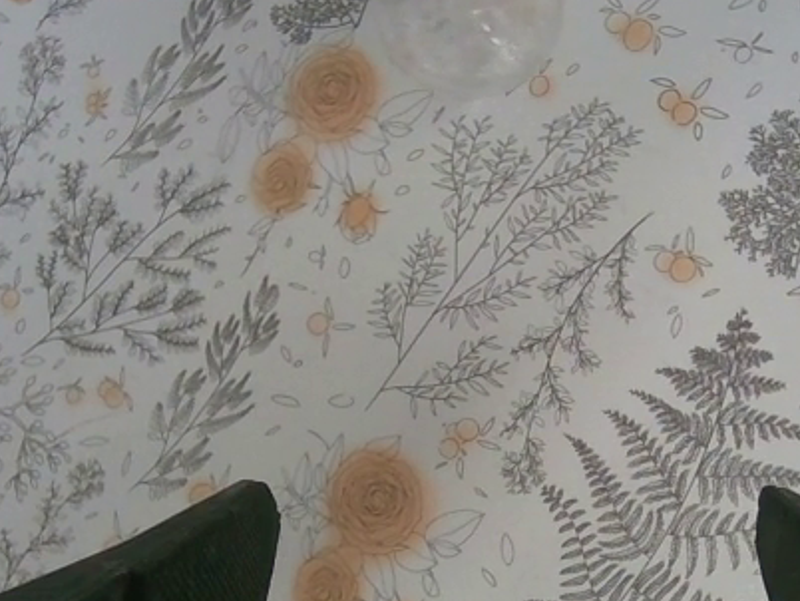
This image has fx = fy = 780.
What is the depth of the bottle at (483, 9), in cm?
33.0
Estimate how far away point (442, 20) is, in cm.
32.1
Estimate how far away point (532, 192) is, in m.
0.313
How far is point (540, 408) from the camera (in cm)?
31.1
